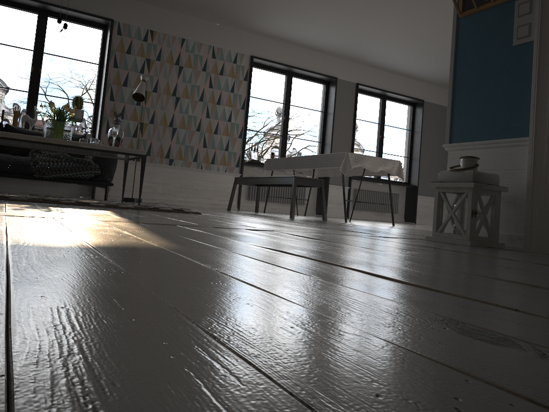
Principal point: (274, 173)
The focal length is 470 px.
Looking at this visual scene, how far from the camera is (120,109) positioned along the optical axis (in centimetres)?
700

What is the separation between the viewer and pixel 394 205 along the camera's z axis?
9.89m

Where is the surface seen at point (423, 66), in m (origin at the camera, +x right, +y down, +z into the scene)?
(2.83, -2.04, 9.01)

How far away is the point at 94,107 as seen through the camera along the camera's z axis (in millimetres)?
7008

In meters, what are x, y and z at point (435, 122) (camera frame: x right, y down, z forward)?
(3.49, -1.12, 10.28)

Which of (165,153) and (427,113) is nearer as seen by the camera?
(165,153)

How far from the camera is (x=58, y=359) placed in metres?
0.33

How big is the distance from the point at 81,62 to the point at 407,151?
3181cm

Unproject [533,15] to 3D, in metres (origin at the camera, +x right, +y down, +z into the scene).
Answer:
(1.41, -0.85, 2.57)

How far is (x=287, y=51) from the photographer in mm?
8443

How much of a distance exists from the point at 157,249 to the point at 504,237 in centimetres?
215

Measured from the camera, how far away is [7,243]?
3.05 feet

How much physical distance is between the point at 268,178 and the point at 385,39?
12.1 feet

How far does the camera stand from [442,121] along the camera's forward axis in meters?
10.4

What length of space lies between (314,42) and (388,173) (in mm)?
3510

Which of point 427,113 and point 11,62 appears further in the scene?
point 11,62

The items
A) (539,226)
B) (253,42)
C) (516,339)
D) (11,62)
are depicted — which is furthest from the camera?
(11,62)

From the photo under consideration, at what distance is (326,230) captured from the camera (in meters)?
2.78

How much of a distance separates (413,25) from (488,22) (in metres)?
4.59

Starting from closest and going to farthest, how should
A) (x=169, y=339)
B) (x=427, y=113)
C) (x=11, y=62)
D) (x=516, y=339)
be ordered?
(x=169, y=339) < (x=516, y=339) < (x=427, y=113) < (x=11, y=62)

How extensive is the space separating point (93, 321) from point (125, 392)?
17 centimetres

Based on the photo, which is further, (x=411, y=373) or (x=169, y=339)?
(x=169, y=339)

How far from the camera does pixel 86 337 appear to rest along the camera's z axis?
38 centimetres
